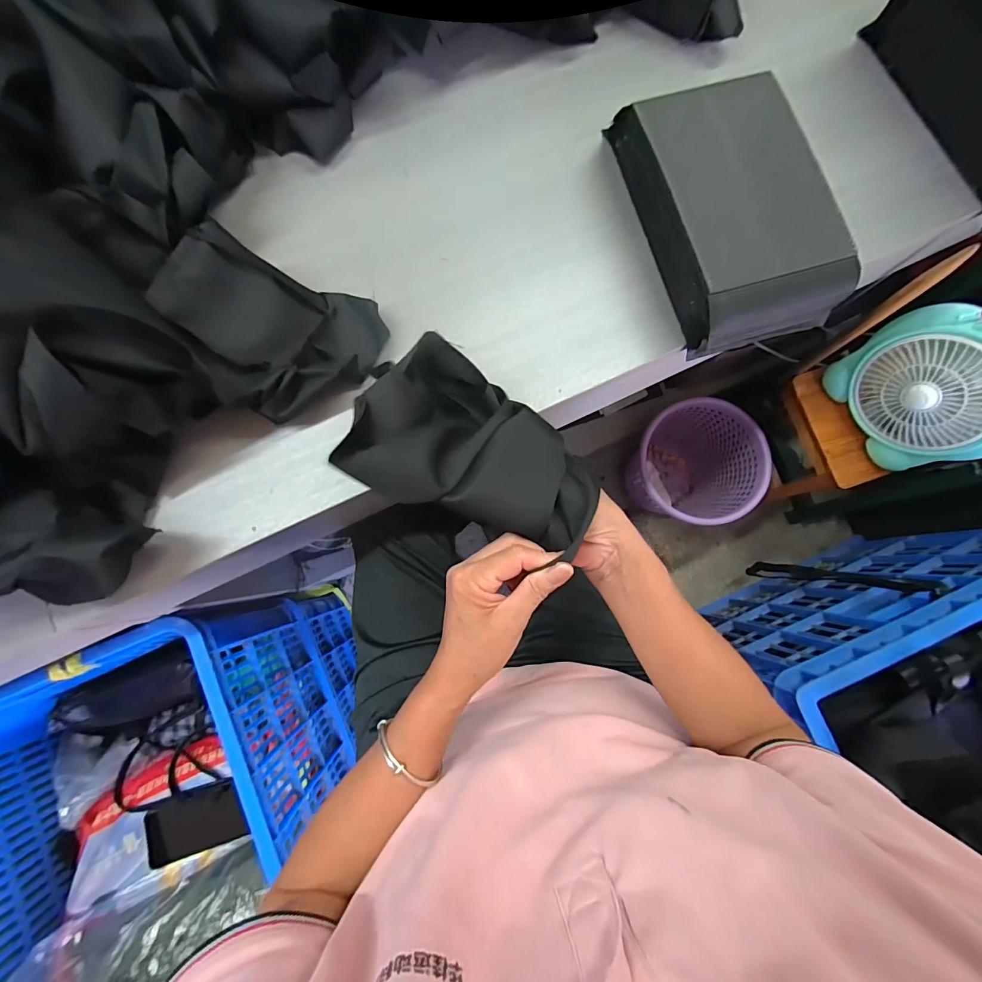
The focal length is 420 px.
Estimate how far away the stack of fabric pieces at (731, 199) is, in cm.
44.2
